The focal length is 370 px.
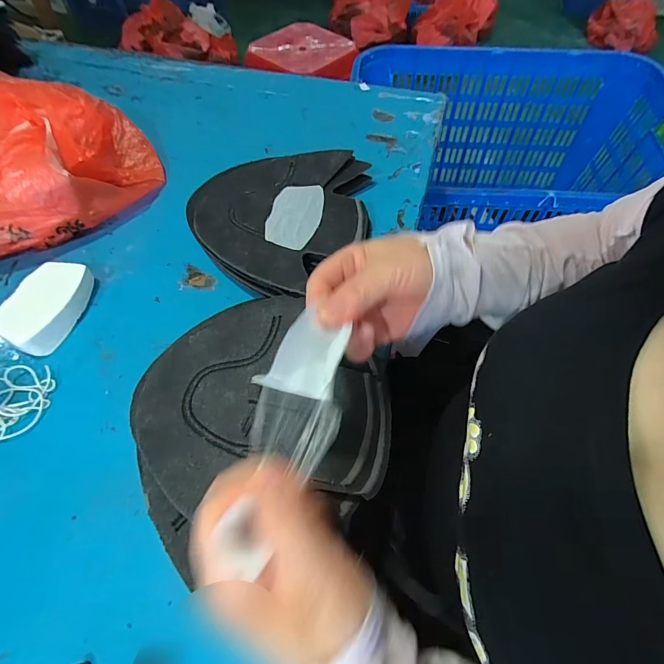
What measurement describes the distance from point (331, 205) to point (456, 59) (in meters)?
0.670

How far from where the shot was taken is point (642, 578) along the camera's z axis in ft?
0.782

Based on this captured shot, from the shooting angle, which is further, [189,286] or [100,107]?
[100,107]

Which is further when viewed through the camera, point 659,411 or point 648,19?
point 648,19

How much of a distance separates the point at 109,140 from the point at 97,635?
1.756ft

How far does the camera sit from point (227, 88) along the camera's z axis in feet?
2.008

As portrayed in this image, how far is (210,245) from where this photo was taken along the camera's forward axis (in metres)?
0.392

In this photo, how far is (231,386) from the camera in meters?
0.306

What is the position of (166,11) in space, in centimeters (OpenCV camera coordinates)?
(-80.7, -156.0, 188.0)

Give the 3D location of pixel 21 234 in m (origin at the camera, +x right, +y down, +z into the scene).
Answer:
(-0.319, -0.100, 0.399)

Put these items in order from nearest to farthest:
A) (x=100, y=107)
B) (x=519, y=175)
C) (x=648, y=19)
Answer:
(x=100, y=107) < (x=519, y=175) < (x=648, y=19)

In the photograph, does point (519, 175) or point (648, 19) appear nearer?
point (519, 175)

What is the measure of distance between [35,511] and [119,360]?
134 mm

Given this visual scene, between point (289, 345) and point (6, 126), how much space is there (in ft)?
1.538

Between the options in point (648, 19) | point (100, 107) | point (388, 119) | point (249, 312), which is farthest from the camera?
point (648, 19)

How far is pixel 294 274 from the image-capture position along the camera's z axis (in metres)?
0.364

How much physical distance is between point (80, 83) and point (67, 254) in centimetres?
40.8

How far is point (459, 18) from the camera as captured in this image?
184.4cm

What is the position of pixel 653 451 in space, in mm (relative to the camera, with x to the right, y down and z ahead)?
(137, 51, 154)

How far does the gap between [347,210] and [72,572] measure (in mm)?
402

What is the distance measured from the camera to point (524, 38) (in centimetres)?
208.3

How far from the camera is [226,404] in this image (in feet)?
0.977

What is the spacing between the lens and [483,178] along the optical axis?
104.5 cm
